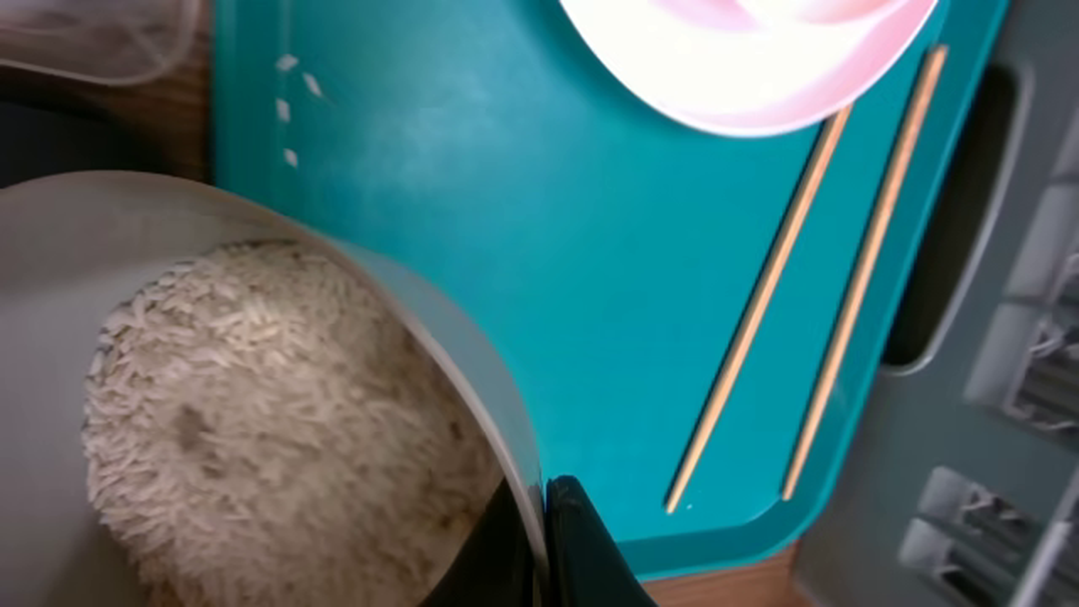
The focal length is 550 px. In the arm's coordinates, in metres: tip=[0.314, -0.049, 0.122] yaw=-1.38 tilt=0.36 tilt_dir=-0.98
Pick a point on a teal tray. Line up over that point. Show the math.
Teal tray: at (585, 216)
Going straight down, the gripper lands at: (429, 292)
Offset right in the picture: about 0.063 m
Offset up in the picture: about 0.027 m
Picture right, in the arm's axes = (cos(yaw), sin(yaw)) = (cos(-1.38), sin(-1.38)) = (0.190, -0.982)
Picture up, in the arm's axes = (-sin(yaw), cos(yaw)) = (0.982, 0.190)
Move = offset right * picture right + offset up * picture up = 0.063 * (0.190, -0.982) + 0.027 * (0.982, 0.190) = (0.038, -0.057) m
New position = tip + move = (0.314, -0.049) + (0.038, -0.057) = (0.352, -0.106) m
Distance to move = sqrt(0.038^2 + (-0.057)^2) = 0.069 m
Lined up before the move (within 0.02 m)? 0.069 >= 0.02, so no
